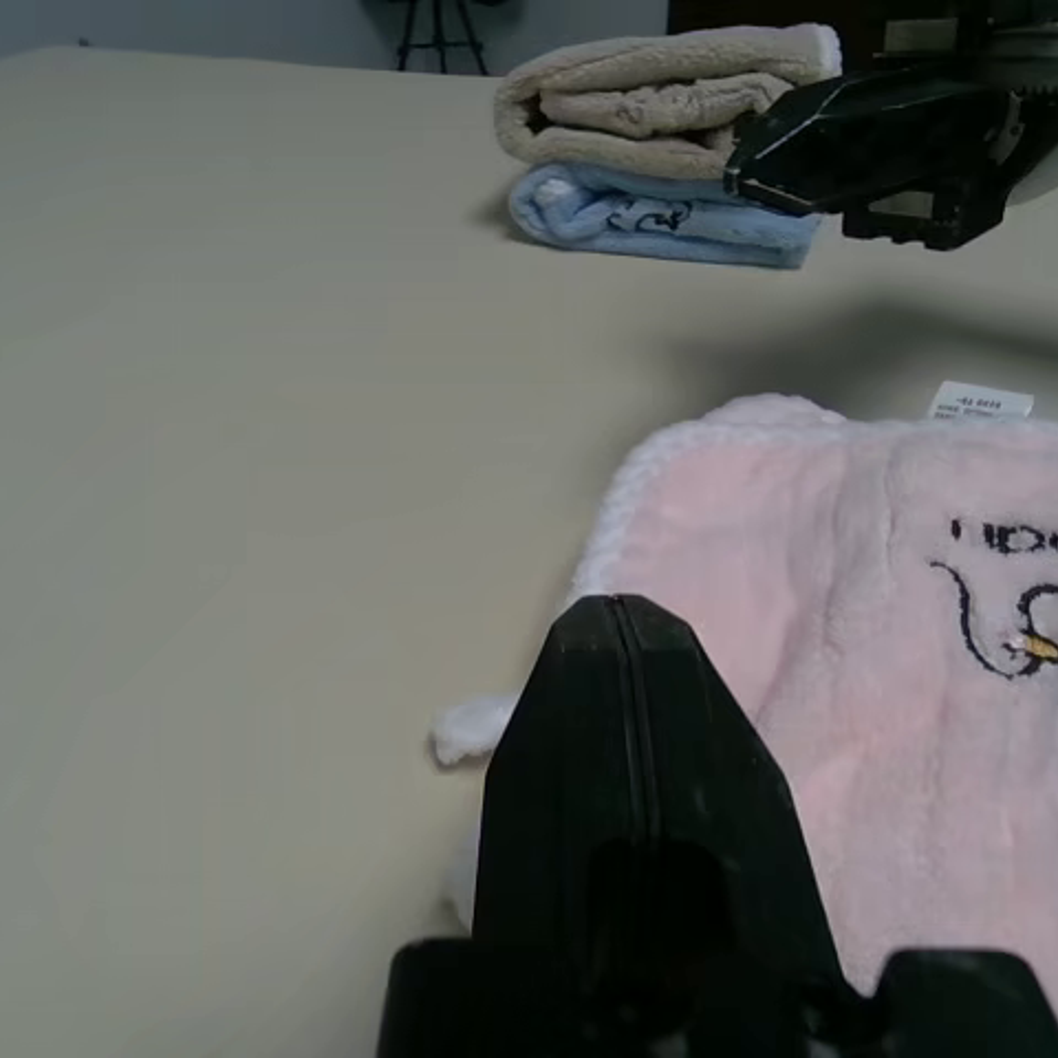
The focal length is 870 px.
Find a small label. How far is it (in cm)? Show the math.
Location: (957, 397)
Edge pixels: (933, 400), (1032, 400)
Apparent size = 1032 - 933 = 99 px
Physical size ~ 3.9 cm
Depth = focal length * physical size / apparent size = 870 * 3.9 / 99 = 34.3 cm
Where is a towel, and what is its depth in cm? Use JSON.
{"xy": [884, 583], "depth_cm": 19.9}
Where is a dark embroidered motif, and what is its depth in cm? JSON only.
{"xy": [1030, 649], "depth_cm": 17.7}
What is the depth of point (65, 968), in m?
0.17
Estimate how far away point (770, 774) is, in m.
0.09
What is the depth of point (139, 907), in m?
0.18
